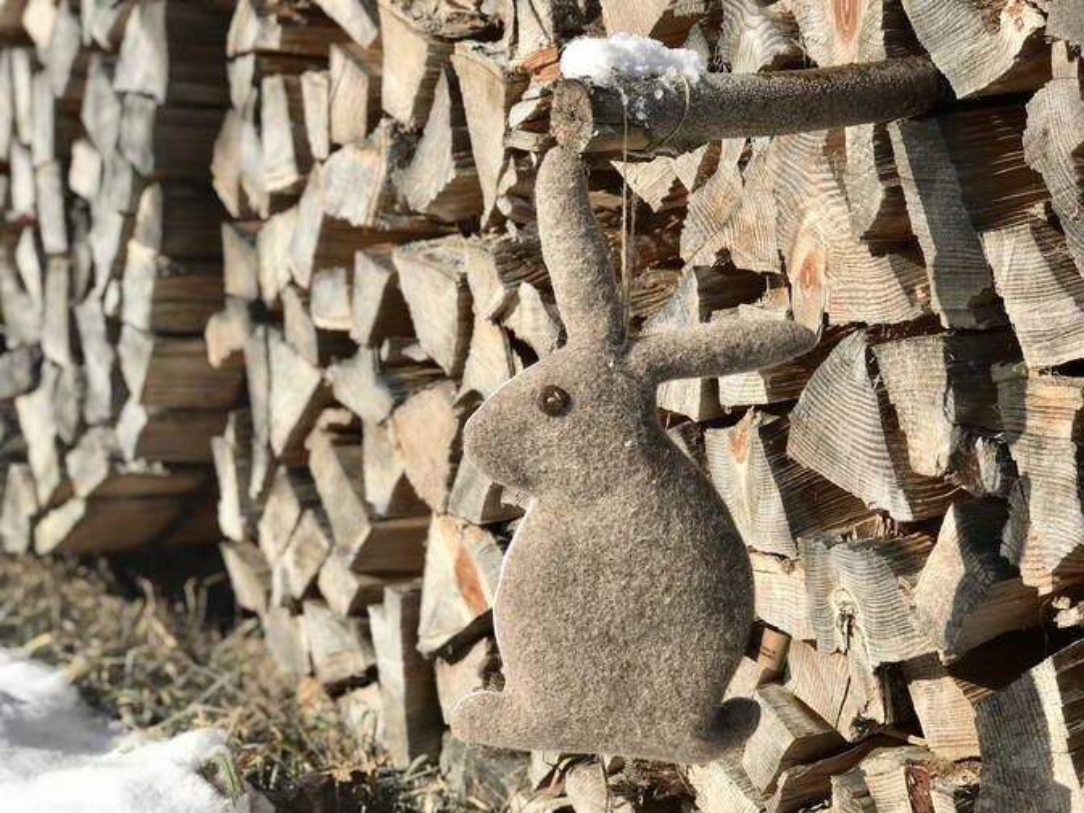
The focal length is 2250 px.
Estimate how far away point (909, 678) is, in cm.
145.4
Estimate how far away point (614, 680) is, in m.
1.321
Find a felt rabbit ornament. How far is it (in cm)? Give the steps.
Location: (611, 525)
Opposite edges: (572, 153), (620, 752)
Span in the image = √((620 − 572)² + (752 − 153)²) = 601 px
Actual span ≈ 35.0 cm
Depth = focal length × actual span / span in the image = 2250 × 35.0 / 601 = 131.0 cm
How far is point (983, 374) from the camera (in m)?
1.346
